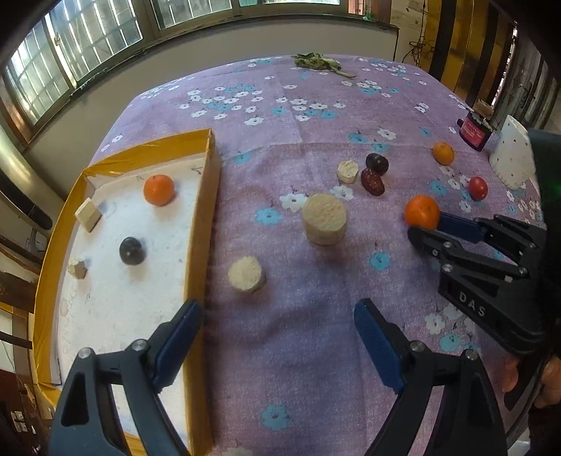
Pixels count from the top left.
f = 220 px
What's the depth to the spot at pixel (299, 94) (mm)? 302
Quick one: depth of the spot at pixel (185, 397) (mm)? 97
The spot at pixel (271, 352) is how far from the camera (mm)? 145
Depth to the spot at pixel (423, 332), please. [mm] 136
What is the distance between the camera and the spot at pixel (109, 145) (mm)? 302
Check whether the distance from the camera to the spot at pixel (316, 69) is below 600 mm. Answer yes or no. Yes.
